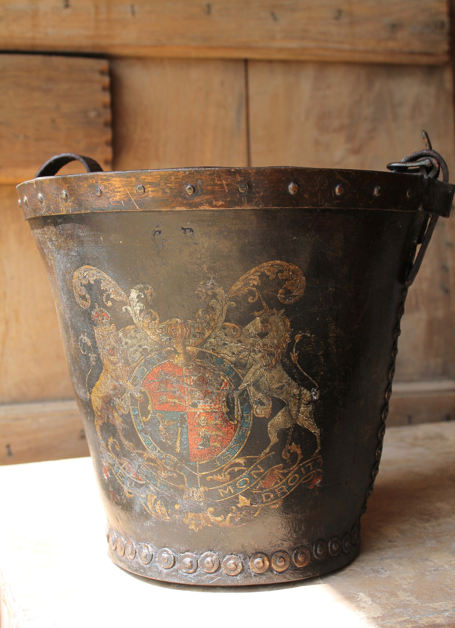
Does a 0.52 m opening suffice to grasp the leather fire bucket across its width?
Yes
What's the span of the bucket rim along its longest direction?
0.272 m
Tell me the actual length of the studded base band.
0.164 m
